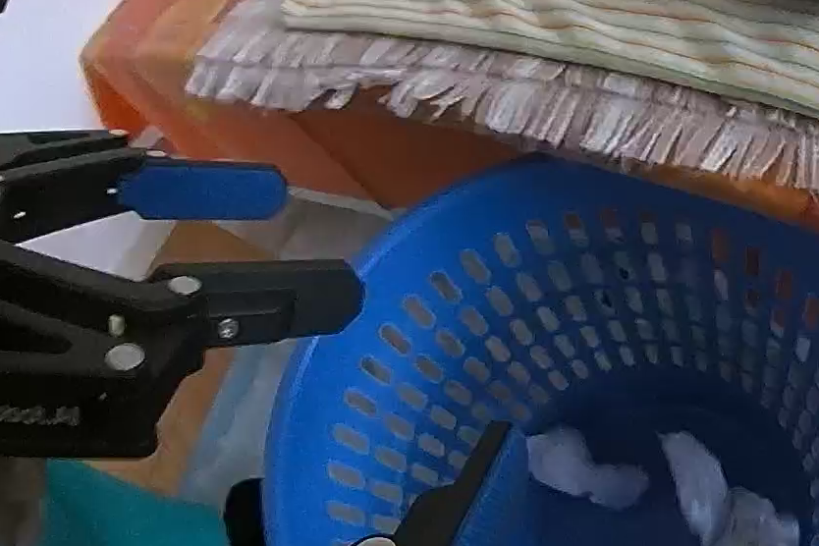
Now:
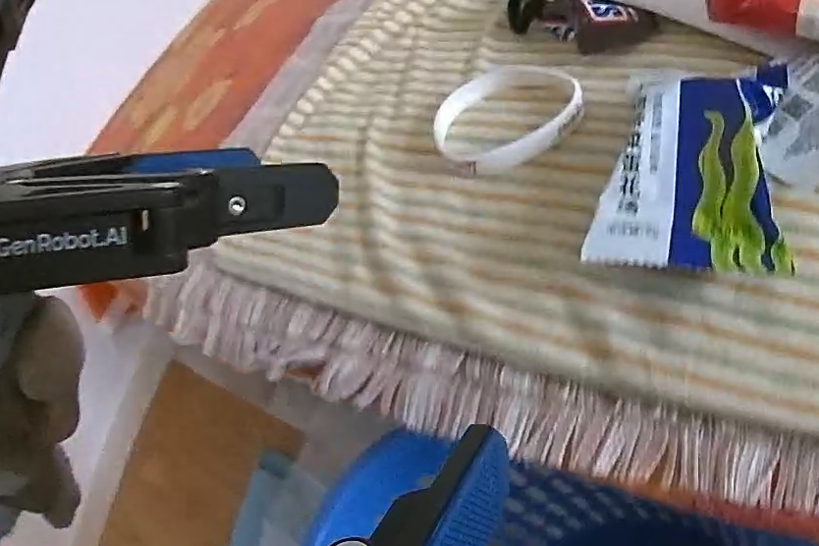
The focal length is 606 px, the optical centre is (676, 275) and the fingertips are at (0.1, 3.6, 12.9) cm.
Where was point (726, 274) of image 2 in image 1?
out of view
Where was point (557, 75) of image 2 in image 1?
out of view
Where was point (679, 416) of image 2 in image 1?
[797, 123]
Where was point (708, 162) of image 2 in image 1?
out of view
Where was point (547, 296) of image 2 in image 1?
[663, 20]
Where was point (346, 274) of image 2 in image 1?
[439, 9]
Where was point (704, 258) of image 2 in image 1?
out of view
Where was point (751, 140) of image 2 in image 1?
out of view
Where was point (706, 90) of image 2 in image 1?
out of view
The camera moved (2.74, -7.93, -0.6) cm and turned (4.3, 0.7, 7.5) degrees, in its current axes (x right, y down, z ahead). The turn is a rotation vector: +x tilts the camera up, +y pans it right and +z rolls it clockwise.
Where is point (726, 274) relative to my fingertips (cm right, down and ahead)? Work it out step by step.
Match in image 1: out of view, so can't triangulate
Estimated depth ≈ 20.1 cm
Right of the camera = (x - centre x) · depth / focal length = (726 - 676) · 20.1 / 606 = 1.7 cm
Down from the camera = (y - centre y) · depth / focal length = (274 - 275) · 20.1 / 606 = 0.0 cm
From the fingertips = (right, down, depth) - fingertips = (1.7, 0.0, 20.1) - (0.1, 3.6, 12.9) = (1.6, -3.6, 7.2) cm
Would the fingertips close on that exact spot? no
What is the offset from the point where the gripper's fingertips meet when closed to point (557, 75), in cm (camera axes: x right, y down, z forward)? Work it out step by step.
Match in image 1: out of view, so can't triangulate
Estimated depth ≈ 25.5 cm
Right of the camera ≈ -5.3 cm
Down from the camera ≈ -8.9 cm
From the fingertips = (right, down, depth) - fingertips = (-5.3, -8.9, 25.5) - (0.1, 3.6, 12.9) = (-5.4, -12.5, 12.6) cm
Would the fingertips close on that exact spot? no
